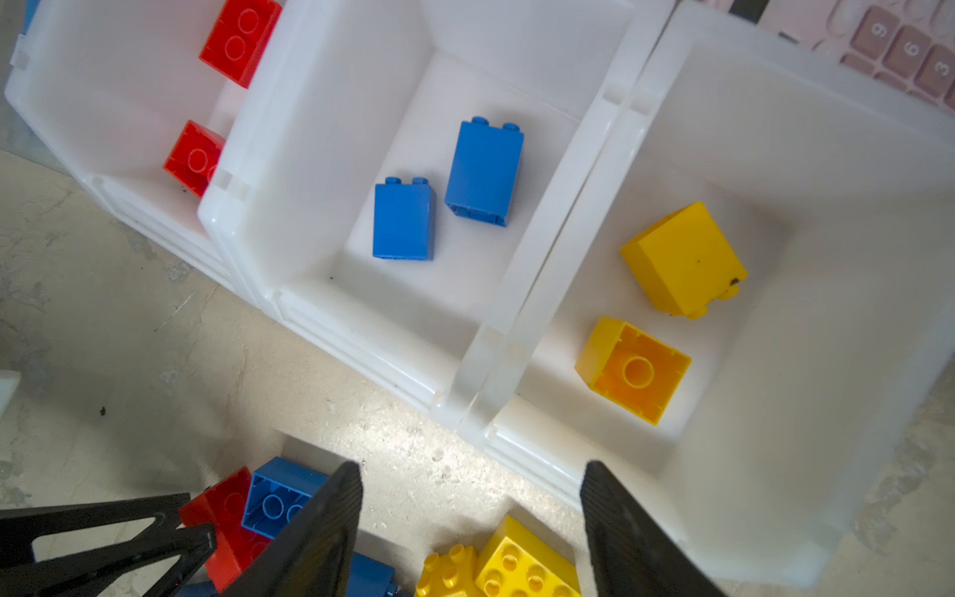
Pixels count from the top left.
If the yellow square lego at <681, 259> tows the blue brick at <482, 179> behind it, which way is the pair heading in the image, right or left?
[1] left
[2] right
[2] right
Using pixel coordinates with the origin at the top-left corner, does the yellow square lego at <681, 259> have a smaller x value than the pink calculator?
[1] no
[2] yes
[2] yes
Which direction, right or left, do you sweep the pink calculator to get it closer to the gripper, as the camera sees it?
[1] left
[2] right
[1] left
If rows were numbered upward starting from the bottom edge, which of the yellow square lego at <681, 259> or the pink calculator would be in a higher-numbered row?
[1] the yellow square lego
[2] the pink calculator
[2] the pink calculator
